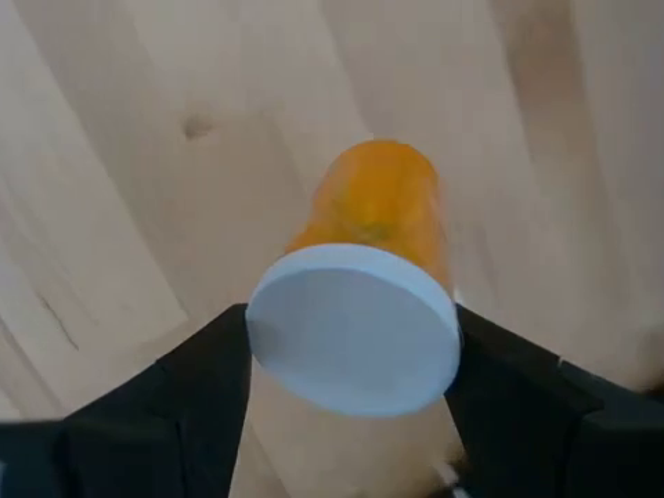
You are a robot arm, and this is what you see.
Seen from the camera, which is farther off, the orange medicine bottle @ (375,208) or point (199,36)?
point (199,36)
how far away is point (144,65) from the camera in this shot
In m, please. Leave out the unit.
0.230
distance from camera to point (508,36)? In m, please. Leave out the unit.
0.261
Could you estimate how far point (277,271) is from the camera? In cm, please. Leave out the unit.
8.5
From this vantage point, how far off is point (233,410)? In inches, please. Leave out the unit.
3.2
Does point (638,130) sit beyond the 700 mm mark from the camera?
no
